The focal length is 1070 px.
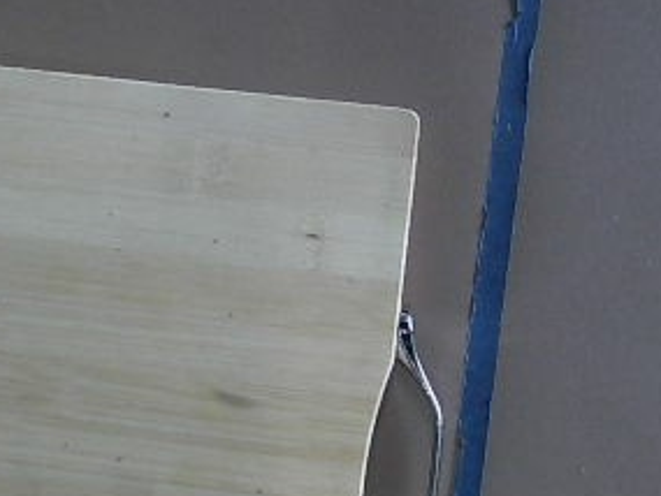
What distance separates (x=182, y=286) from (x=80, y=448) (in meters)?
0.064

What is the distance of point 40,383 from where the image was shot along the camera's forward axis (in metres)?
0.351

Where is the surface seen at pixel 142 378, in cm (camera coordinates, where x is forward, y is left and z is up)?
(35.0, 6.2, -4.3)

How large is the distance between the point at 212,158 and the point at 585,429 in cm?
15.3

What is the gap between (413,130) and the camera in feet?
1.148

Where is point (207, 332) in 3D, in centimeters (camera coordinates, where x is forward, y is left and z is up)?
(35.0, 4.0, -2.8)

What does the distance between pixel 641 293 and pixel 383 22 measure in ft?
0.407

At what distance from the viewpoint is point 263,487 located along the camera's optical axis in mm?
349

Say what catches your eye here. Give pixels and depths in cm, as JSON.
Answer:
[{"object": "metal handle", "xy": [434, 455], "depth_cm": 35.7}]

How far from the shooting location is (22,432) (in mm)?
351

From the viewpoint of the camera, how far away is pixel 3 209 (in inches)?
13.88

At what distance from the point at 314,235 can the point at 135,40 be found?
90 millimetres

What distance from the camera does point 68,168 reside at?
0.353 metres

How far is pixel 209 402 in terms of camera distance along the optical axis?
0.349m

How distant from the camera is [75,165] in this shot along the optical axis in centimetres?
35.3
